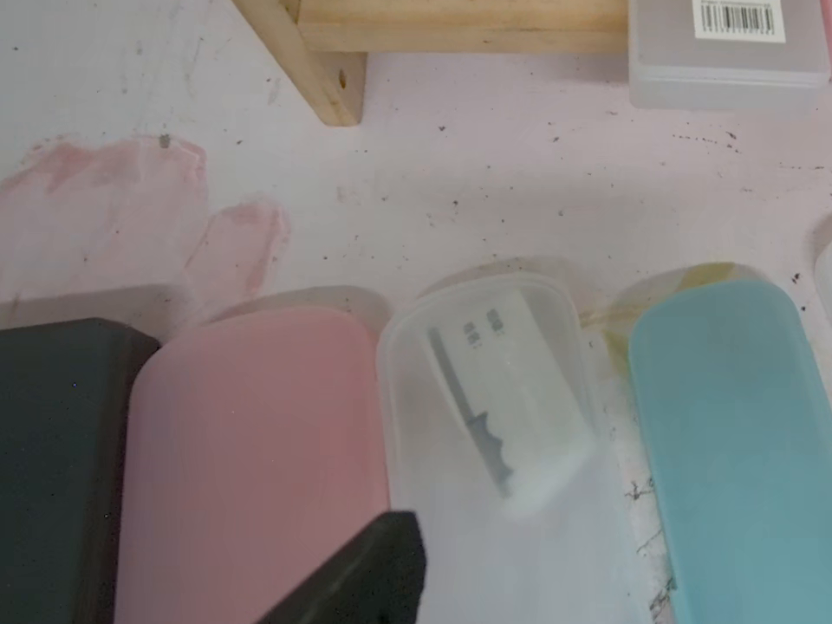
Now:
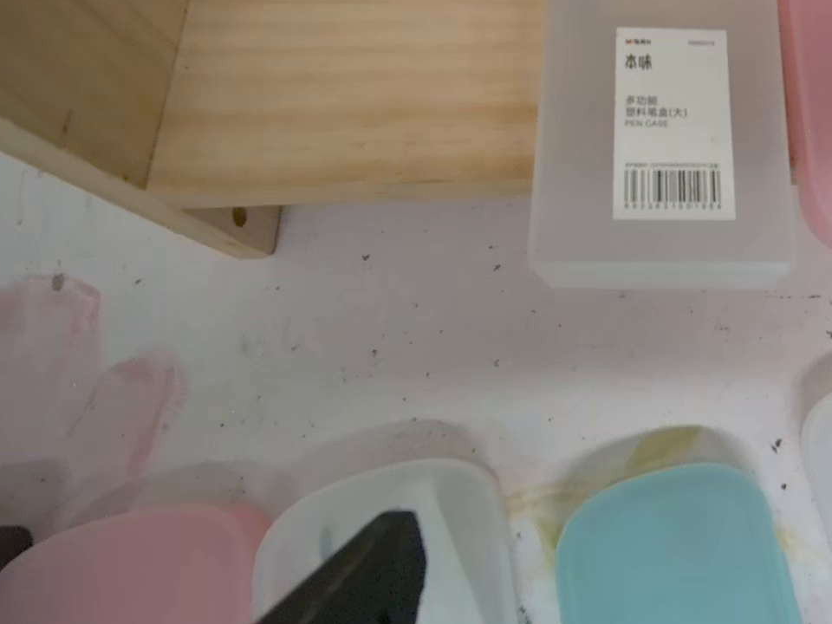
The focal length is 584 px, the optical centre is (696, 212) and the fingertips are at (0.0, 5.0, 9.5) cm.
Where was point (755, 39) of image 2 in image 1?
out of view
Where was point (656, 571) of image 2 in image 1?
[710, 359]
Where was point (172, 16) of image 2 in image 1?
out of view
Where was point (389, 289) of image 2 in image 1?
[464, 153]
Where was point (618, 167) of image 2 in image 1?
[696, 2]
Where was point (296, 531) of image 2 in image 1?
[410, 326]
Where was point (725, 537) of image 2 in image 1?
[764, 333]
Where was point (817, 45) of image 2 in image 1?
out of view
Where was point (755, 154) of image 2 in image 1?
out of view
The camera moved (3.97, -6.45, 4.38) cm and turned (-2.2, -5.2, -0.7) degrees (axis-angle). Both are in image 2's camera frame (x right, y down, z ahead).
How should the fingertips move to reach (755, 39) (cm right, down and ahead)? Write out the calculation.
Match in image 1: out of view, so can't triangulate
Depth ≈ 17.2 cm
Right of the camera ≈ 1.7 cm
Down from the camera ≈ -4.8 cm
From the fingertips = (right, down, depth) - fingertips = (1.7, -4.8, 17.2) - (0.0, 5.0, 9.5) = (1.7, -9.8, 7.7) cm
Between the fingers? no
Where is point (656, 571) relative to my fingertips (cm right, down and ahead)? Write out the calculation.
Match in image 1: (710, 359)
Lens distortion: small
Corrected for the turn = (710, 359) rotated by (2.2, 5.2, 0.7) degrees = (761, 337)
Shift in y = 337 - 571 = -234 px
Pixels from centre = 337 - 212 = 125 px
Depth = (focal length * move down - pixels from centre * move ahead) / shift = (584 * (-6.45) - 125 * 4.38) / (-234) = (-3766.8 - 547.5) / (-234) = -4314.3 / (-234) = 18.4 cm
Right of the camera ≈ -1.3 cm
Down from the camera ≈ 10.6 cm
From the fingertips = (right, down, depth) - fingertips = (-1.3, 10.6, 18.4) - (0.0, 5.0, 9.5) = (-1.3, 5.6, 8.9) cm
Between the fingers? no
